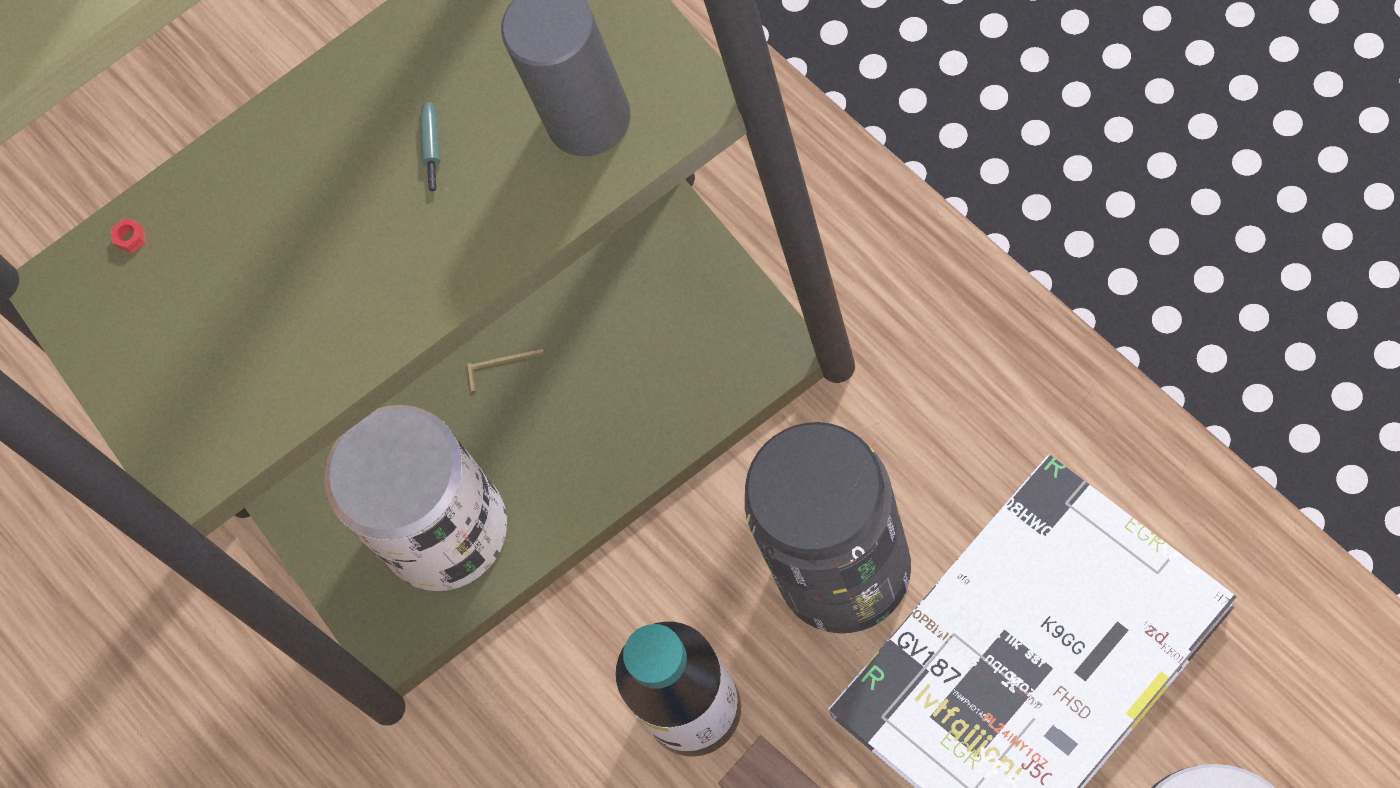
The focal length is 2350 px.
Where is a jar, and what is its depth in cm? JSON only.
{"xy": [828, 527], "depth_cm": 115.3}
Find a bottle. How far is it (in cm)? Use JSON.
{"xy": [678, 688], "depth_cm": 118.6}
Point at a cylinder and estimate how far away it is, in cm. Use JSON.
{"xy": [567, 73], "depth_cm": 97.2}
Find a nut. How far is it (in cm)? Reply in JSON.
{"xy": [122, 230], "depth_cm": 106.4}
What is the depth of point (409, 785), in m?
1.301
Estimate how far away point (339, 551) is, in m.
1.336
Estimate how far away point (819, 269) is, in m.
1.196
